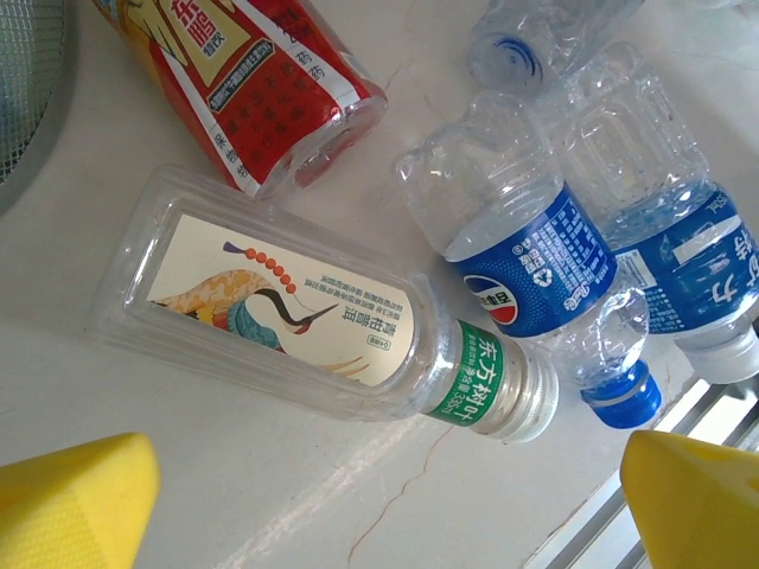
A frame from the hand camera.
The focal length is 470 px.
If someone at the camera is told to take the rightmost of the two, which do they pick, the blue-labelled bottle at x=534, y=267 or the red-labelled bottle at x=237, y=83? the blue-labelled bottle
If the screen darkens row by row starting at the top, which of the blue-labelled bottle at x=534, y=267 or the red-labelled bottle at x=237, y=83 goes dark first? the red-labelled bottle
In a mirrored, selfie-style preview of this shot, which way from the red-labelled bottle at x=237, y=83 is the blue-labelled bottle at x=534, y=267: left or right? left
